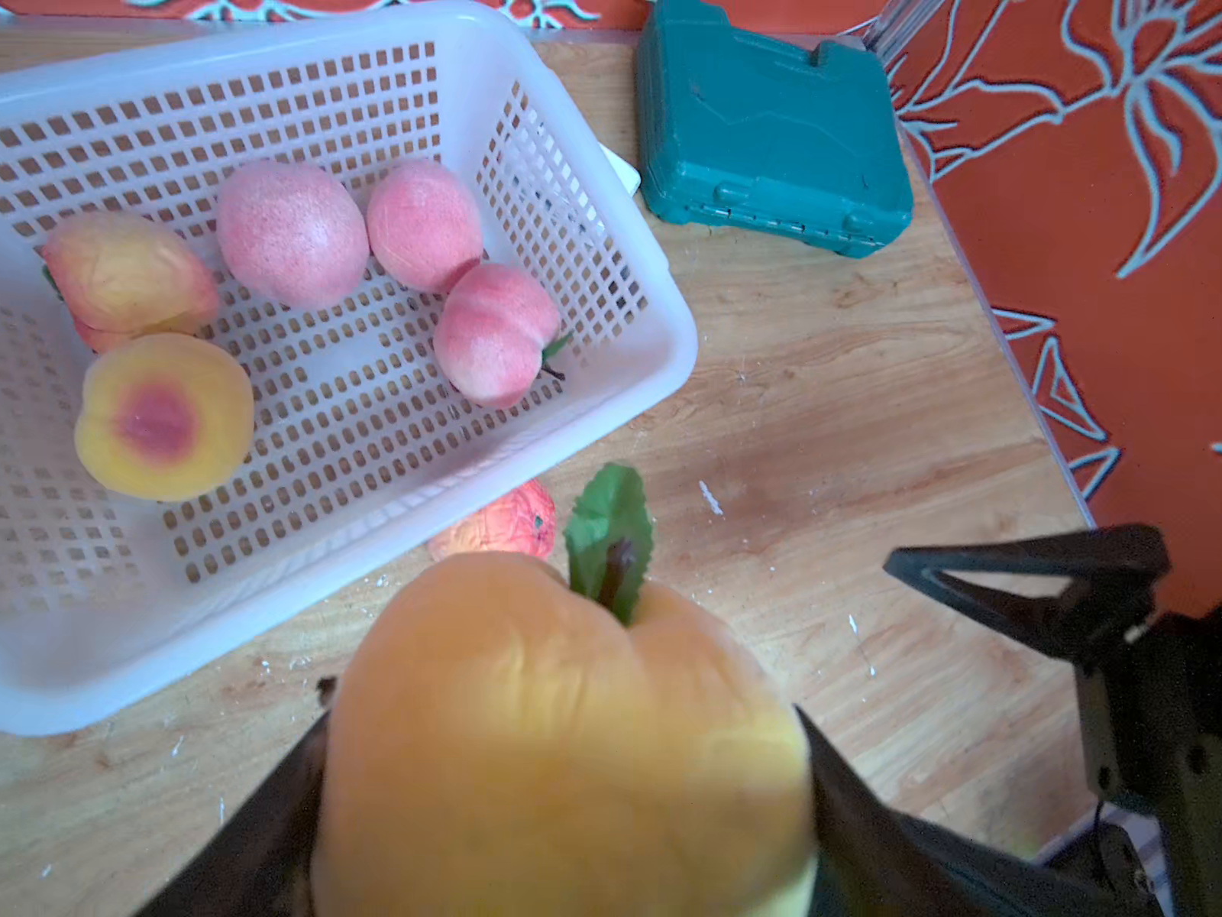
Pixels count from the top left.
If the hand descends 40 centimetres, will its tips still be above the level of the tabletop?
Nope.
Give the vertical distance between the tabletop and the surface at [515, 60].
Its height is 10.6 centimetres.
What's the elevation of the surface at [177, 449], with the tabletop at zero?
It's 7.4 centimetres up.
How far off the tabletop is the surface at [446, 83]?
It's 6.8 centimetres up.
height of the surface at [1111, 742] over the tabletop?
It's 18.3 centimetres up.
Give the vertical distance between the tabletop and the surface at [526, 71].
Its height is 10.8 centimetres.
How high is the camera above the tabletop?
It's 33.9 centimetres up.
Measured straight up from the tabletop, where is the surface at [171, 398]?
It's 7.6 centimetres up.
